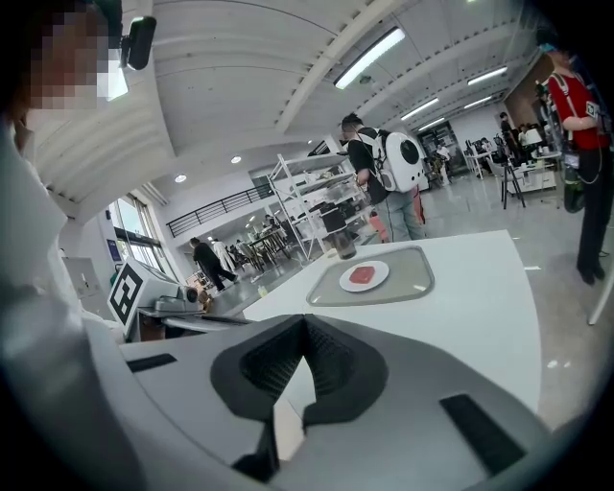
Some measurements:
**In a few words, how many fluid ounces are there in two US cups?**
16 US fluid ounces

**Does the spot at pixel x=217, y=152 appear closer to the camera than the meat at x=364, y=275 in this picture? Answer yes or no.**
no

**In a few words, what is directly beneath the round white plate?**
A greyish tray

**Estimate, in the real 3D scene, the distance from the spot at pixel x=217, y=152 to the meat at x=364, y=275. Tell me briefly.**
The spot at pixel x=217, y=152 and the meat at x=364, y=275 are 2.75 m apart.

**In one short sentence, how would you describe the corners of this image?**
The corners are darkened by the edges of the wide-angle lens view.

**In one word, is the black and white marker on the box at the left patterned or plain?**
Patterned

